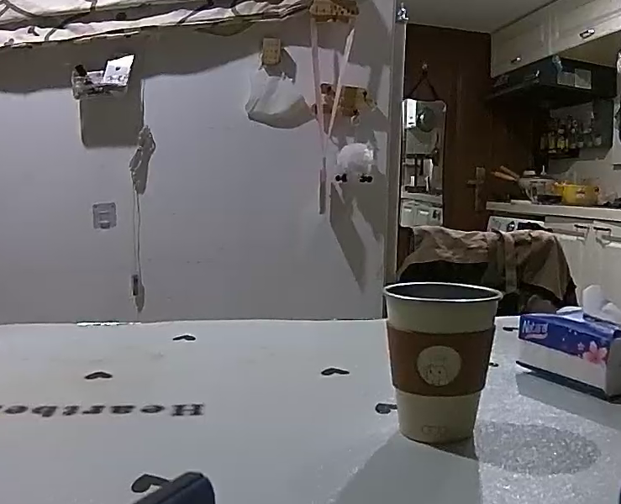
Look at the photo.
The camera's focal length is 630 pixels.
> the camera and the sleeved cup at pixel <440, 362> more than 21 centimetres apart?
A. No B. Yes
B. Yes
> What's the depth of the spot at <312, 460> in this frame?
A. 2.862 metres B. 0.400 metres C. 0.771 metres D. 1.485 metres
B. 0.400 metres
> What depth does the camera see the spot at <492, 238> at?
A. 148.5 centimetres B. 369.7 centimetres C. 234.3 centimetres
A. 148.5 centimetres
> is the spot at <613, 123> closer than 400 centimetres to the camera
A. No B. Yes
B. Yes
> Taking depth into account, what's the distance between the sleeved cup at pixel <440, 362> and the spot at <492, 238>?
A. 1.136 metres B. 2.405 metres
A. 1.136 metres
